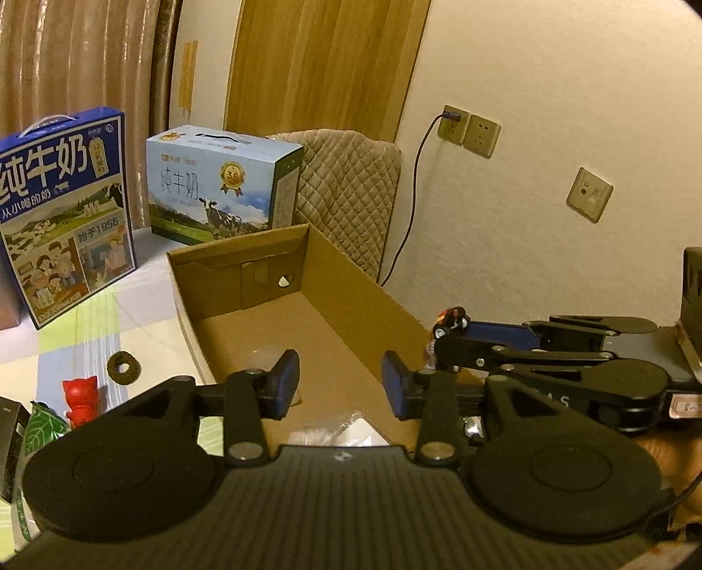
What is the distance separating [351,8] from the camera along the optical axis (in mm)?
552

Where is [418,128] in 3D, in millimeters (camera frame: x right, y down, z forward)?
(207, -406, 810)

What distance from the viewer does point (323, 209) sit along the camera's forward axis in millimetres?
774

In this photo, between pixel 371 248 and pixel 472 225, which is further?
pixel 371 248

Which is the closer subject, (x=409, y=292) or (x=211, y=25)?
(x=211, y=25)

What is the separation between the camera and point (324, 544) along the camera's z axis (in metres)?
0.037

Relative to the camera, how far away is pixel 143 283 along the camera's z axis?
475 millimetres

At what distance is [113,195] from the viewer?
1.282 ft

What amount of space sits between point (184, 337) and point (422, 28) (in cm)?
91.1

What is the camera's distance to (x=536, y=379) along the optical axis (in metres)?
0.121

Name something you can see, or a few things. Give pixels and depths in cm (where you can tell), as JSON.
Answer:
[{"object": "brown ring", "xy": [125, 361]}, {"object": "toy car", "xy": [452, 320], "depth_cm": 21.0}, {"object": "red figurine", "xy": [80, 394], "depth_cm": 26.3}, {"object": "open cardboard box", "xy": [351, 280], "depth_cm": 41.7}, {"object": "green leaf packet", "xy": [42, 428]}, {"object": "quilted chair", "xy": [351, 188], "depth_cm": 81.3}]

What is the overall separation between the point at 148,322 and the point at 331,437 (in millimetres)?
304

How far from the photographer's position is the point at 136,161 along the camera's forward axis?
1.090 meters

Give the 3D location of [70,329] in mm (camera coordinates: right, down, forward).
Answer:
(-405, 77, 359)

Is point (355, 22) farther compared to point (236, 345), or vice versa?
point (355, 22)

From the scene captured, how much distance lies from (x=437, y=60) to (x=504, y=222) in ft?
1.503

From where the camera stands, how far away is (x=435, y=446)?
0.061 m

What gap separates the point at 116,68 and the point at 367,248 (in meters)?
1.206
